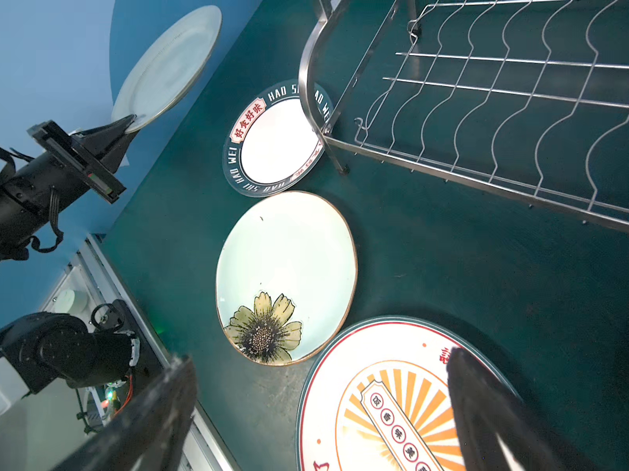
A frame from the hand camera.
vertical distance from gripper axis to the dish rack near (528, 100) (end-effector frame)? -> That's 6.9 cm up, gripper frame.
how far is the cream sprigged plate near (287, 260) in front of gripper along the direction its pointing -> Around 23.0 cm to go.
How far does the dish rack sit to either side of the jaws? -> It comes to 22.7 cm to the right.
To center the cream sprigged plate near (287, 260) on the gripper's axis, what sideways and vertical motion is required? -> It's 3.6 cm to the left and 11.3 cm down.
